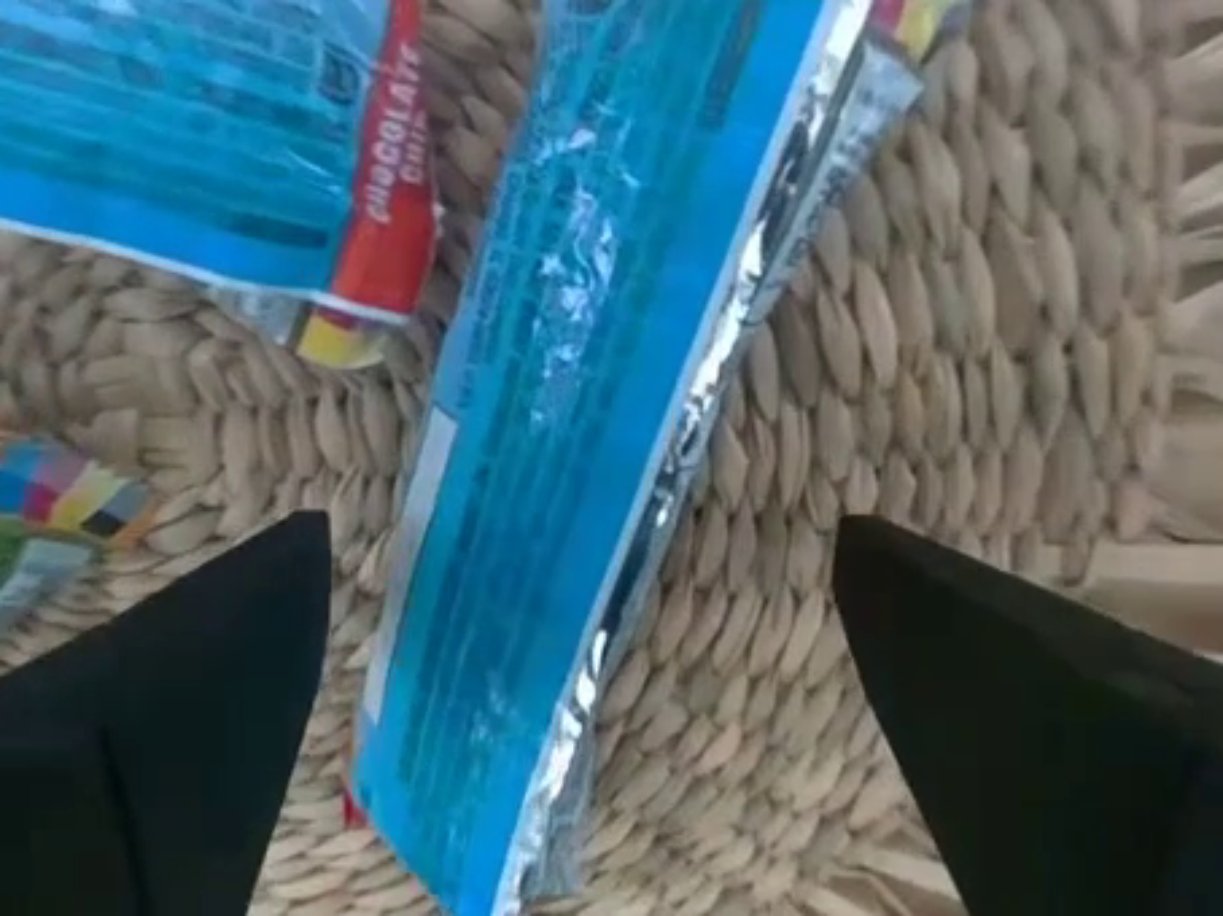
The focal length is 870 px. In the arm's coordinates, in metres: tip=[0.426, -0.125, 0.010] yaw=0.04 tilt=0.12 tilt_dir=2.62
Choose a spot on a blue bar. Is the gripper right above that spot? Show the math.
Blue bar: at (615, 408)
Going straight down, the gripper lands at: (584, 572)
Offset right in the picture ~ 0.002 m
Offset up in the picture ~ 0.027 m
Picture right, in the arm's axes = (cos(yaw), sin(yaw)) = (cos(0.04), sin(0.04)) = (0.999, 0.040)
Picture up, in the arm's axes = (-sin(yaw), cos(yaw)) = (-0.040, 0.999)
Move = offset right * picture right + offset up * picture up = 0.002 * (0.999, 0.040) + 0.027 * (-0.040, 0.999) = (0.001, 0.027) m
New position = tip + move = (0.426, -0.125) + (0.001, 0.027) = (0.427, -0.098) m
Length of the move = sqrt(0.001**2 + 0.027**2) = 0.027 m
Lined up (within 0.02 m)? 0.027 >= 0.02, so no
